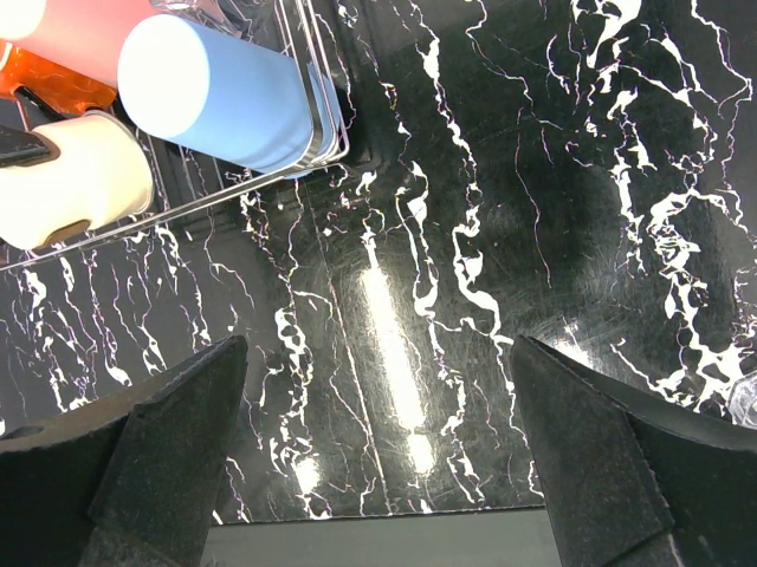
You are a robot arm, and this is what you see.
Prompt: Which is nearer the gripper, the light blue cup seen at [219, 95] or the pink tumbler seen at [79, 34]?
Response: light blue cup

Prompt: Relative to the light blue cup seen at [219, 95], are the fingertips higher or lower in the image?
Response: lower

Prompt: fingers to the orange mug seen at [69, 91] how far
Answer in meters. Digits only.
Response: 0.374

